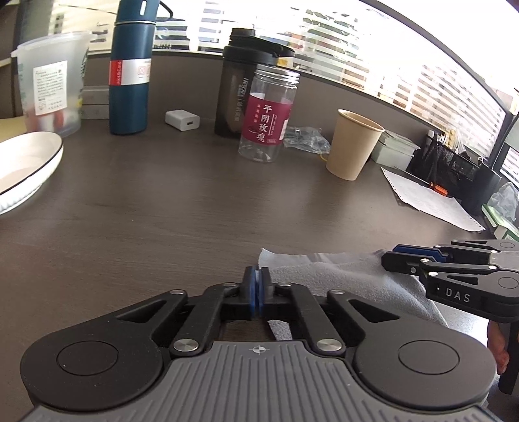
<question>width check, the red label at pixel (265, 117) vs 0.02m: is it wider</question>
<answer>yes</answer>
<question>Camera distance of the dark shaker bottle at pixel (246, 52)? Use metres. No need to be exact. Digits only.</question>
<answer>0.30</answer>
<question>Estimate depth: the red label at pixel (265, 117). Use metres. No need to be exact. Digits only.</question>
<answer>0.30</answer>
